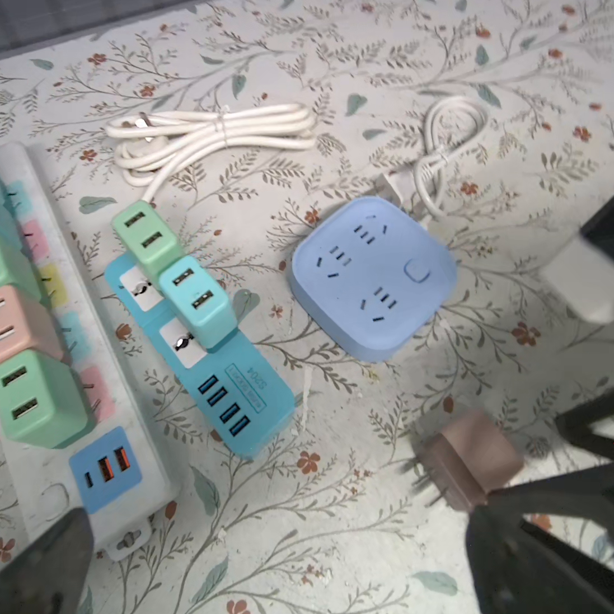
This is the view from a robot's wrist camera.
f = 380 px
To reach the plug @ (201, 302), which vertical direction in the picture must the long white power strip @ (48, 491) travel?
Up.
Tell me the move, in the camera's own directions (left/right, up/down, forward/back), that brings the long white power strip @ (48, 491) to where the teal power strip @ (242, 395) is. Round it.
11 cm right, then 5 cm up, then 2 cm forward.
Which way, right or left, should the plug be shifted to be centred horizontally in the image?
Right.
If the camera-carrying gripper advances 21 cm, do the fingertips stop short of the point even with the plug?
No.
